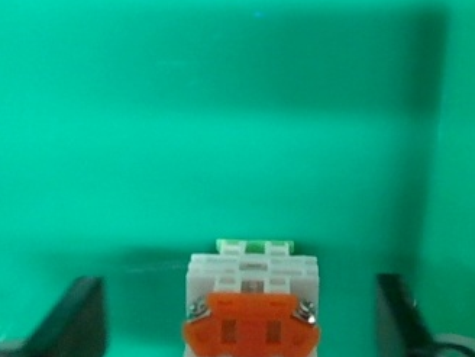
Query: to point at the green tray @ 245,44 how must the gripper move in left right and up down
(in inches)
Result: 0.1in right, 3.2in up
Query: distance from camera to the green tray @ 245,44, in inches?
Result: 6.2in
